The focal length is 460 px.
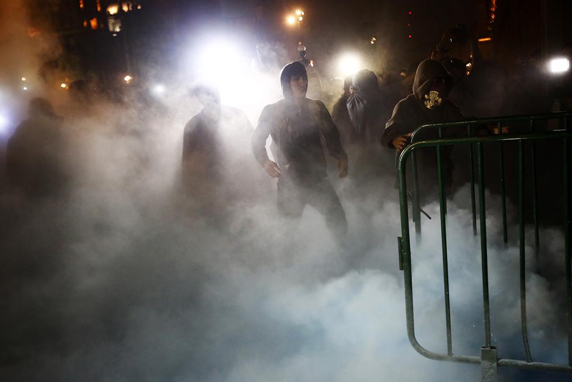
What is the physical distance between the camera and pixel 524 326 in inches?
94.2

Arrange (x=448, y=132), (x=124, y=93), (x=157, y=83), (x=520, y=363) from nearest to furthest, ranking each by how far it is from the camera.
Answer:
(x=520, y=363)
(x=448, y=132)
(x=124, y=93)
(x=157, y=83)

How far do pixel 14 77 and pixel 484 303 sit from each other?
24.8 ft

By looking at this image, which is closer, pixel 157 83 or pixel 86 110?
pixel 86 110

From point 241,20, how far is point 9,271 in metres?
28.8

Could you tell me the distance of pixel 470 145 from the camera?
323 cm

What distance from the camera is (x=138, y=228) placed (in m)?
5.98

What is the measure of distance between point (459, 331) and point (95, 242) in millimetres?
4302

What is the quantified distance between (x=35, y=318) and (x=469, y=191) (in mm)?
4598

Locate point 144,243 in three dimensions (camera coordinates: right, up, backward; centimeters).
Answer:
(-170, -63, -547)

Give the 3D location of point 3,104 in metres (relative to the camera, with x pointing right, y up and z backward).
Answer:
(-4.56, 1.40, -7.35)

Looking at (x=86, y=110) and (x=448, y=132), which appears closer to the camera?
(x=448, y=132)

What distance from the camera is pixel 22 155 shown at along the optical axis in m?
5.71

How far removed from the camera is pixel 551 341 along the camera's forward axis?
8.83 ft

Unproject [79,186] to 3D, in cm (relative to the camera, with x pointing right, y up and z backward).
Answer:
(-313, 7, -689)

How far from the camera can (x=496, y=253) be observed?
12.3ft

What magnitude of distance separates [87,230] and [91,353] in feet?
10.2

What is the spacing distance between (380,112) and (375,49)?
18644 millimetres

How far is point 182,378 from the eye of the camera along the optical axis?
278 cm

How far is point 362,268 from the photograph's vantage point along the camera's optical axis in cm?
411

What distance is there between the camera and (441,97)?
451cm

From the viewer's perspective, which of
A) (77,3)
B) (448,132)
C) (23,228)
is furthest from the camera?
(77,3)

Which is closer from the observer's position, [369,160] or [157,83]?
[369,160]
